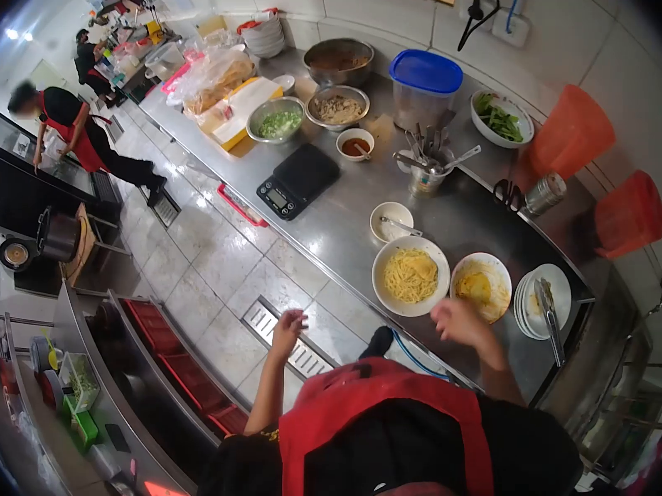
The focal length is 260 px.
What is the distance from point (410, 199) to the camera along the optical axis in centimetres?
62.7

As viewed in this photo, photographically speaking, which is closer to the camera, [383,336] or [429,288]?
[429,288]

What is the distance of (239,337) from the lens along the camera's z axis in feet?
4.572

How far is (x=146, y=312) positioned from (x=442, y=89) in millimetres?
1772

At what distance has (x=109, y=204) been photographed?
5.421 feet

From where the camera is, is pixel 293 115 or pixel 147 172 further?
pixel 147 172

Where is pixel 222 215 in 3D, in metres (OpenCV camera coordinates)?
(-0.744, -0.221, 1.645)

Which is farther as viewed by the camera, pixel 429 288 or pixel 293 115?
pixel 293 115

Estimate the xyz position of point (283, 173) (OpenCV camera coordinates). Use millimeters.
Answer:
(-121, -190, 632)

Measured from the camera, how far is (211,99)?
0.743m

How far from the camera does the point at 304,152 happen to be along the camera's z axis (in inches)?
24.45

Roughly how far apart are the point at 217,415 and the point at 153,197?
1763 millimetres

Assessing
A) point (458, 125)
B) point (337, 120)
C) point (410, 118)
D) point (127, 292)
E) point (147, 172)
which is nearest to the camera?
point (458, 125)

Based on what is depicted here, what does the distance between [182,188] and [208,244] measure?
667 millimetres

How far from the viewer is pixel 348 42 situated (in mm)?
640

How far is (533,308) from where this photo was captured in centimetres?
42.9

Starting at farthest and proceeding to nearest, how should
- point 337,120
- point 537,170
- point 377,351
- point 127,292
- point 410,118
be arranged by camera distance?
point 127,292 → point 377,351 → point 337,120 → point 410,118 → point 537,170

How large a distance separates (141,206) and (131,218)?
15.7 centimetres

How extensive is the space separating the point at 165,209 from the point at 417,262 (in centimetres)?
198.4

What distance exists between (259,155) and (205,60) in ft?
1.600

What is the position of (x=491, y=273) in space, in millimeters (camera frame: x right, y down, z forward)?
(360, 57, 491)

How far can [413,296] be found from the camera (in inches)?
19.35

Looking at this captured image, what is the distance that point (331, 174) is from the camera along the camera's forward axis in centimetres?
61.9
